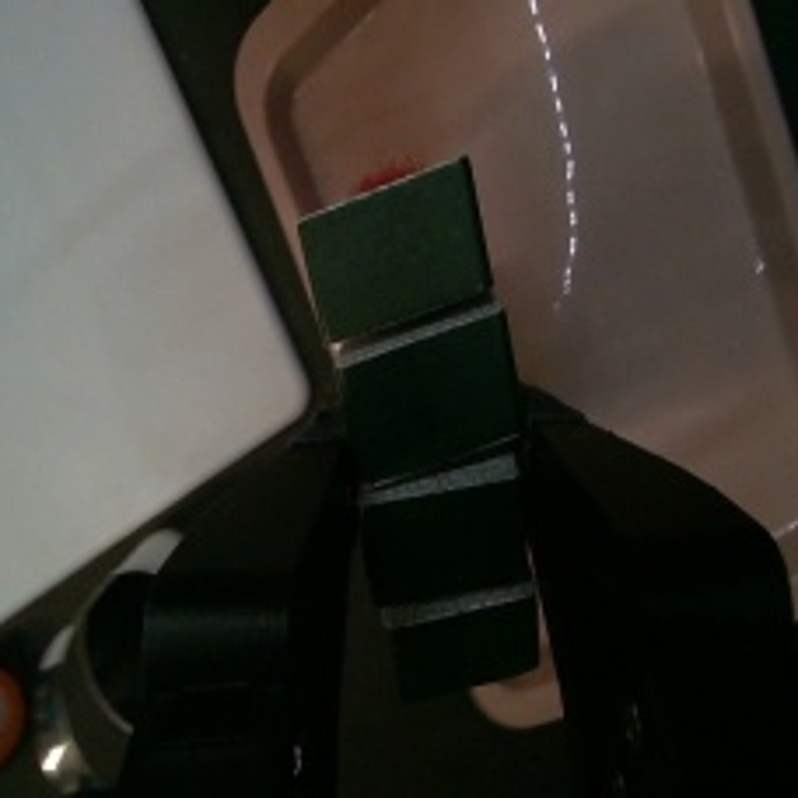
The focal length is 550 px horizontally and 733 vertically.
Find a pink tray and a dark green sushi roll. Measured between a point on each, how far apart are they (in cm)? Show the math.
Pink tray: pixel (652, 218), depth ≈ 18.7 cm
Dark green sushi roll: pixel (404, 271), depth ≈ 10.7 cm
Offset across the image ≈ 8.8 cm
Depth offset = 18.7 − 10.7 = 8.0 cm
Total distance = √(offset across the image² + depth offset²) = √(8.8² + 8.0²) = 11.9 cm
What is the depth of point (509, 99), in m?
0.187
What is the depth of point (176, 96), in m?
0.202
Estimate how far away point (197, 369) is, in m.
0.219
